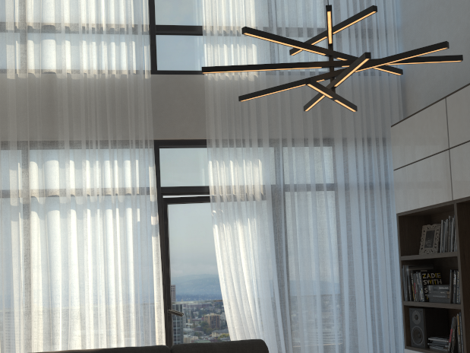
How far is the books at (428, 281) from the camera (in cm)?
563.0
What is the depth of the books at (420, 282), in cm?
589.2
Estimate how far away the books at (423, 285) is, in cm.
569.4
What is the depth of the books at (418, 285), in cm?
580.1
